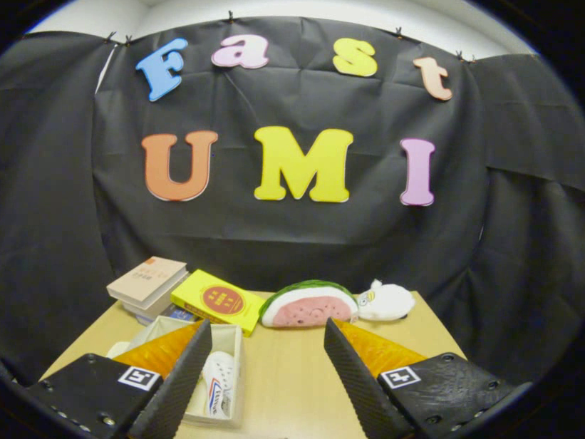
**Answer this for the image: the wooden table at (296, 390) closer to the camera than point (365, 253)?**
yes

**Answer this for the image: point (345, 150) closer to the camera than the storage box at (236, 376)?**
no

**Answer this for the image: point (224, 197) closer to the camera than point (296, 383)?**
no

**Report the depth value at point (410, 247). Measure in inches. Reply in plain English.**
That's 33.5 inches.

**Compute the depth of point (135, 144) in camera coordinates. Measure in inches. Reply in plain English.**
29.6 inches from the camera.

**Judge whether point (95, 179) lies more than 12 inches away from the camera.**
yes

